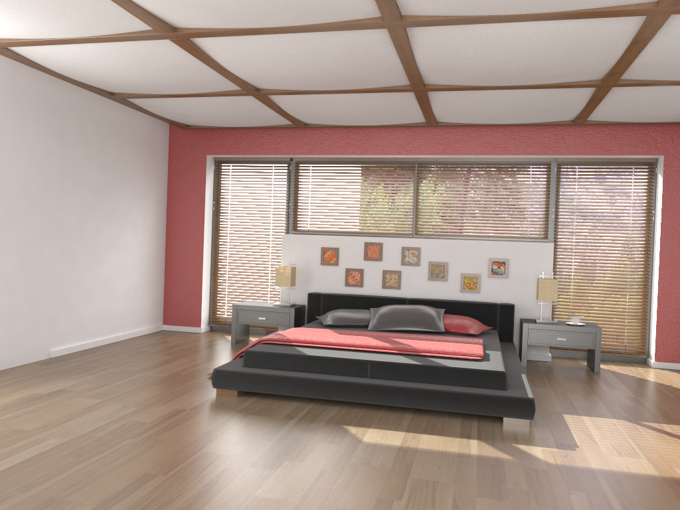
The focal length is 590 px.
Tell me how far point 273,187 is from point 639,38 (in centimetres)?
434

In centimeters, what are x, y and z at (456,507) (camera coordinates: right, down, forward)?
(50, 107, 250)

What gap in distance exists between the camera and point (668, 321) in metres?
5.81

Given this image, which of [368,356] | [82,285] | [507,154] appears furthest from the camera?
[507,154]

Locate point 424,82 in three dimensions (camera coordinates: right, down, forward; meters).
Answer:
(0.66, -1.34, 4.58)

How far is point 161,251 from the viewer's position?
700cm

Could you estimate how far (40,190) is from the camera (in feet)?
16.5

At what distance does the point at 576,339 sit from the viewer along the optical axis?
217 inches

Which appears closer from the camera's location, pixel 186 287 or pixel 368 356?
pixel 368 356

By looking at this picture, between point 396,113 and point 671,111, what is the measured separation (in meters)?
2.31

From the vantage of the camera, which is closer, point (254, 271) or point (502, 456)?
point (502, 456)

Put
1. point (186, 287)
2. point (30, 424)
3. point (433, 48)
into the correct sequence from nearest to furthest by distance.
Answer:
1. point (30, 424)
2. point (433, 48)
3. point (186, 287)

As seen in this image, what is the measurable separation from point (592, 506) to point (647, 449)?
1008mm

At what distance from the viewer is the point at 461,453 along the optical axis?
10.4ft

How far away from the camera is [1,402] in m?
3.81

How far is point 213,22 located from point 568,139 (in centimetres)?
402

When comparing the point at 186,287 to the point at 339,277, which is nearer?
the point at 339,277

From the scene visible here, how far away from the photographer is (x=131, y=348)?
19.1 ft

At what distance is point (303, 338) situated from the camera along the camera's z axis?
15.1 feet

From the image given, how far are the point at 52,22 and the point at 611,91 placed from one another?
399 centimetres

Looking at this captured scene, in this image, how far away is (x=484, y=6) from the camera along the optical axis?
3.04m

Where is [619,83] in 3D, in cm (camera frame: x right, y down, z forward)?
(206, -126, 433)

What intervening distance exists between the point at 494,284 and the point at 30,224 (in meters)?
4.39
